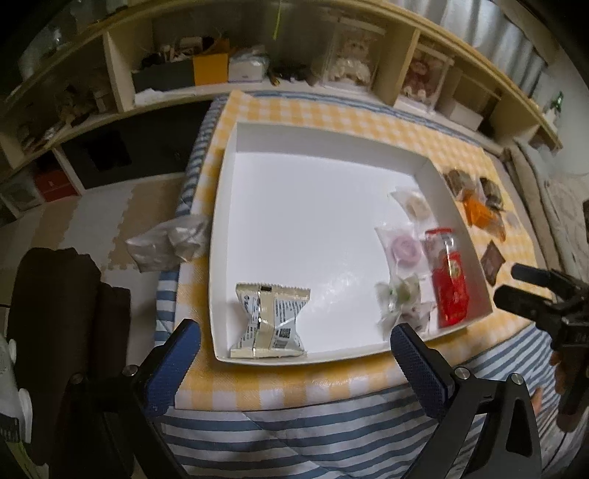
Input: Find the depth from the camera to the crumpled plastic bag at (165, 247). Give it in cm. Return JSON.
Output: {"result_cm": 21.0}
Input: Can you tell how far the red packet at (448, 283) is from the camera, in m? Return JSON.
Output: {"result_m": 0.235}
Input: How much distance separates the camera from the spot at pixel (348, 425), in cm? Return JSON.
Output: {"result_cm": 17.6}
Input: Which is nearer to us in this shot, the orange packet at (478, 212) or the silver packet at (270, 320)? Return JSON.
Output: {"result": "silver packet"}
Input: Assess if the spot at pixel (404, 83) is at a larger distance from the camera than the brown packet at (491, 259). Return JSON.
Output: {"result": true}
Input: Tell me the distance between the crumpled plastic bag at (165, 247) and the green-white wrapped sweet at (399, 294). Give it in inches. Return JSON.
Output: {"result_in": 10.3}
